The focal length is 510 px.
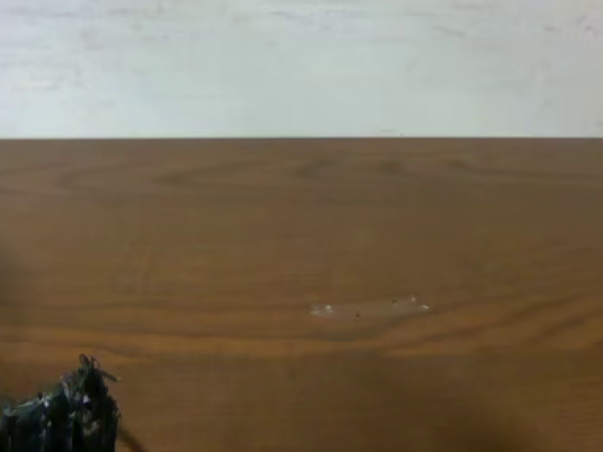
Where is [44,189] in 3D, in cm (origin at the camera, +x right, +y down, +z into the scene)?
(-24.8, -3.6, 52.1)

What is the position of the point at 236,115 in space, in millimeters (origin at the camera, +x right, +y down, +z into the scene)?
(-74, -129, 604)

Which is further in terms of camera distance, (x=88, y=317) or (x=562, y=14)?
(x=562, y=14)

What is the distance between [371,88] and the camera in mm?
581

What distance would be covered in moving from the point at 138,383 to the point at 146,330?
0.046 meters

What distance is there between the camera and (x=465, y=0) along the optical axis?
528mm

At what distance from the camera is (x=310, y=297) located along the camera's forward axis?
1.219 ft

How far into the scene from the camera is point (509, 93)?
1.899ft

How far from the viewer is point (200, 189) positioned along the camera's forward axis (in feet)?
1.690

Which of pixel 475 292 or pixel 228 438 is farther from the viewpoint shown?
pixel 475 292

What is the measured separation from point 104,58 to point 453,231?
416mm

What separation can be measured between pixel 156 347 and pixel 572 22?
0.534m

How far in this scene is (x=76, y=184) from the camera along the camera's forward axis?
20.72 inches

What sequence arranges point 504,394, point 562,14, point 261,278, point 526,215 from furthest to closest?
point 562,14
point 526,215
point 261,278
point 504,394

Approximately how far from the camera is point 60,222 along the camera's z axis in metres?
0.467

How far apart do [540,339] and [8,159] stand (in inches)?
21.91

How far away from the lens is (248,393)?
0.302 m

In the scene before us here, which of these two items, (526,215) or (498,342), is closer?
(498,342)

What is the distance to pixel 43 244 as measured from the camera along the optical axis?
1.440 feet

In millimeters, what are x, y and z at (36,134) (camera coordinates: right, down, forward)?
(-306, -108, 622)

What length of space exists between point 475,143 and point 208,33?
330 mm

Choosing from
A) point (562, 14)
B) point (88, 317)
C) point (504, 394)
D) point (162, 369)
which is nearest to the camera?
point (504, 394)

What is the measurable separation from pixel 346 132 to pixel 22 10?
14.34 inches
